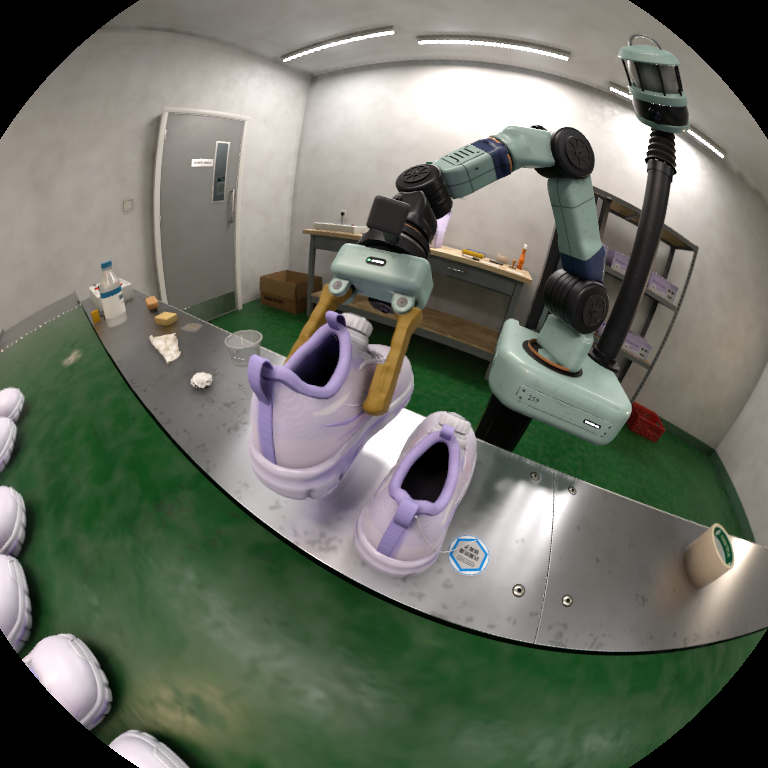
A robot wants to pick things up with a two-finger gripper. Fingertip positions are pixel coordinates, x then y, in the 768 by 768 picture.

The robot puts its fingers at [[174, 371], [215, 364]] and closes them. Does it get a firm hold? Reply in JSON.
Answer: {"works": false, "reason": "misses"}

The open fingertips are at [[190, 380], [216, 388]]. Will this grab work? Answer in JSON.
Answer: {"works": true}

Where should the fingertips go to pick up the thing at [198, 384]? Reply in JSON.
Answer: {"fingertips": [[186, 390], [218, 379]]}

